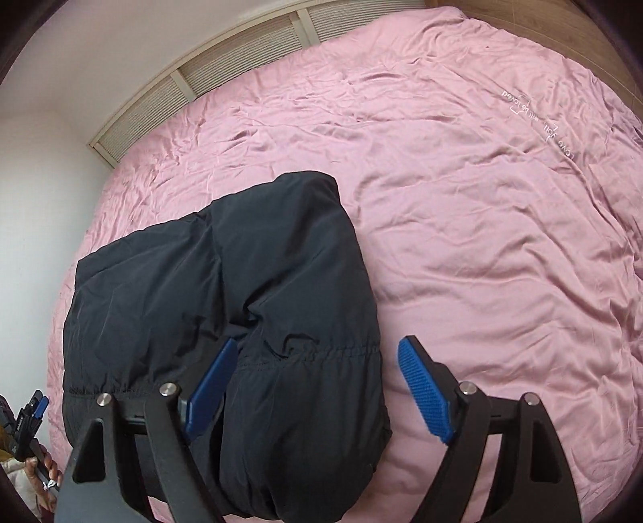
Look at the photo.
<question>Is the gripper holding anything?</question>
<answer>No, its jaws look open and empty.</answer>
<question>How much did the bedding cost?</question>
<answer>I can't tell the bedding's price from the photo.</answer>
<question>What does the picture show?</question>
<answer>A folded black padded item, possibly a jacket, lies on wrinkled pink bedding, with black gripper jaws with blue pads in front and part of another gripper held by a hand at the left edge.</answer>
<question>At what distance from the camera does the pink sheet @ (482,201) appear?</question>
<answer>262 millimeters</answer>
